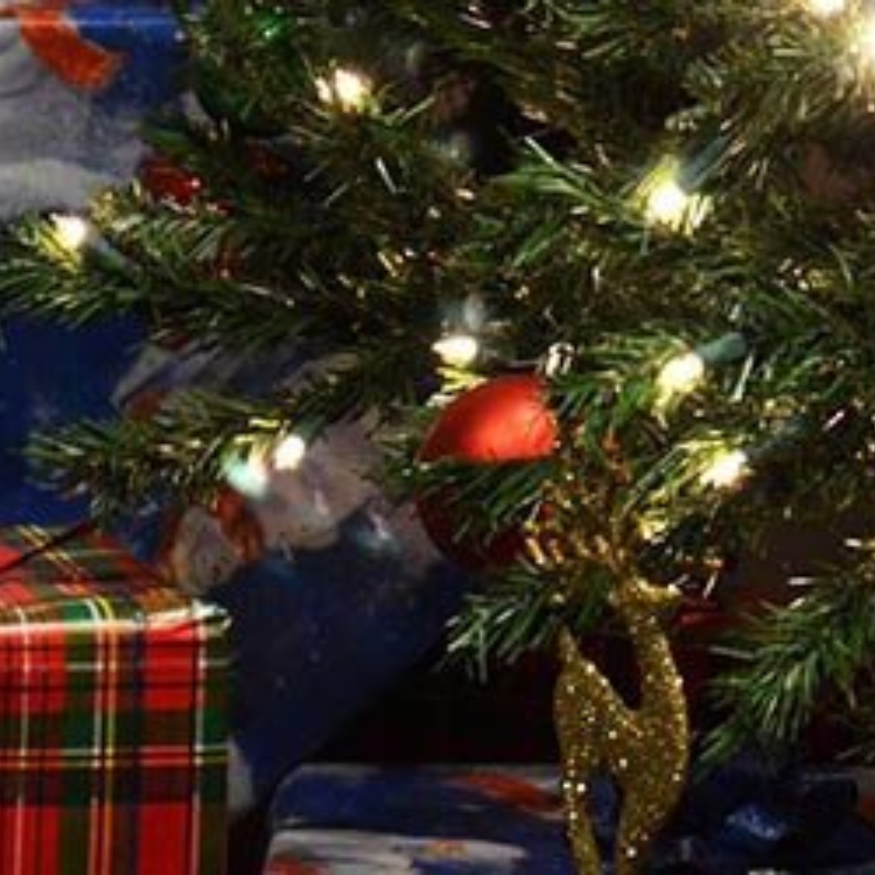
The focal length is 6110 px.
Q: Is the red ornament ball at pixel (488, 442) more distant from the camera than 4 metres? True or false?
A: false
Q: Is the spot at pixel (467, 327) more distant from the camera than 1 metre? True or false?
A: true
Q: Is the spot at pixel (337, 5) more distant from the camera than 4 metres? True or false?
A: false
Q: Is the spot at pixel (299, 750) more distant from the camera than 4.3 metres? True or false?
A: false
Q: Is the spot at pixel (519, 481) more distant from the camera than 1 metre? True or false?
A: true
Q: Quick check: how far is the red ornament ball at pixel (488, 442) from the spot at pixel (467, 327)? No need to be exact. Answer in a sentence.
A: The straight-line distance between the red ornament ball at pixel (488, 442) and the spot at pixel (467, 327) is 0.10 metres.
